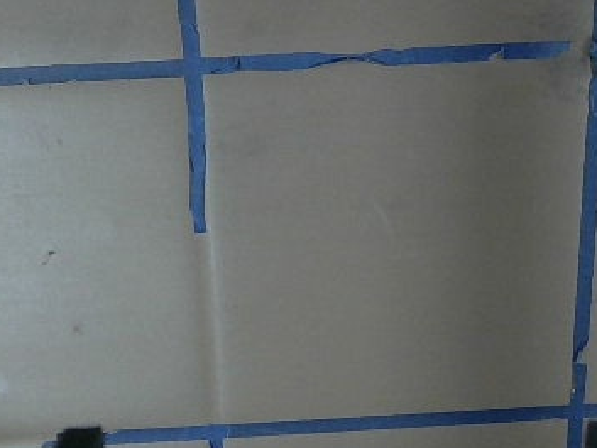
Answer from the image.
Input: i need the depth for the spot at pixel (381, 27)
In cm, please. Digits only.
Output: 44.2
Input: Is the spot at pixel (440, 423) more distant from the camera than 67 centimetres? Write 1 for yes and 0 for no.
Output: 0
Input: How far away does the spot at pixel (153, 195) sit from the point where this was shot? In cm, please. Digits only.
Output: 46.9
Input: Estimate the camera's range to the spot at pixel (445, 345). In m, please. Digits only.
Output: 0.510
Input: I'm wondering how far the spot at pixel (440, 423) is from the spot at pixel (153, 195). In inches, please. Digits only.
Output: 9.5
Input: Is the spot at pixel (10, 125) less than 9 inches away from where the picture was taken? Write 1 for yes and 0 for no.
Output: 0
